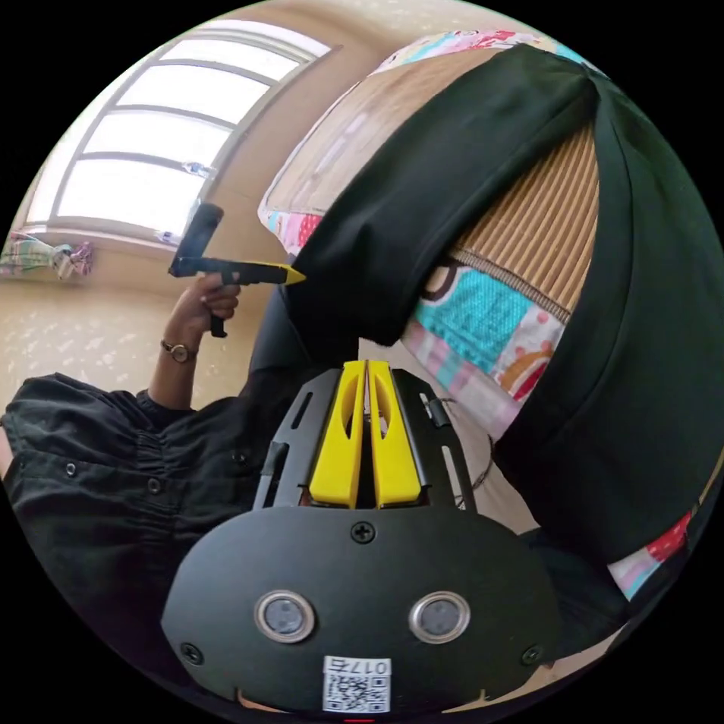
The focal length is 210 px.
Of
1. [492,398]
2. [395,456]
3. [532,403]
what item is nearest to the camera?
[395,456]

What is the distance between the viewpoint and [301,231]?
1.501 ft

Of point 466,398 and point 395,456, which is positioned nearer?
point 395,456

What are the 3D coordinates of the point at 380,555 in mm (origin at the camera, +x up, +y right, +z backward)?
(-46, 4, -37)

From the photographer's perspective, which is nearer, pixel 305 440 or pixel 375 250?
pixel 305 440

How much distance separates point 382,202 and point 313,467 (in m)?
0.326

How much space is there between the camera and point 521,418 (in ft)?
0.521

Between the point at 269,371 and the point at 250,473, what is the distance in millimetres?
194

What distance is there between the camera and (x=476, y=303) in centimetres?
17.9

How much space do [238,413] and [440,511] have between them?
0.343 meters

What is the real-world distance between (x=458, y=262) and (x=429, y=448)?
190 mm

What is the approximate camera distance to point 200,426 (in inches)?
10.28

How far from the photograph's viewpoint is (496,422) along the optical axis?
19.8 centimetres

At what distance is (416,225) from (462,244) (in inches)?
2.37

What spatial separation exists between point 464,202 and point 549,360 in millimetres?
175

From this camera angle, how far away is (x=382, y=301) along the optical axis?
0.263 metres

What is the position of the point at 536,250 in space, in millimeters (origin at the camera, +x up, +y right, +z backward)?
(103, 158, -138)

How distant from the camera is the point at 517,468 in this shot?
0.168m

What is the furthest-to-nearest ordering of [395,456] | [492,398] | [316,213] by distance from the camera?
[316,213] > [492,398] > [395,456]

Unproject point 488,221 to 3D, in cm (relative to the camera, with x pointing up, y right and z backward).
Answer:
(14.5, 12.9, -16.6)

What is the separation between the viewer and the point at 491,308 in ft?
0.556

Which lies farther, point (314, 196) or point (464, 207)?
point (314, 196)

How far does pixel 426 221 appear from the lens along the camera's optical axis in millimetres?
200
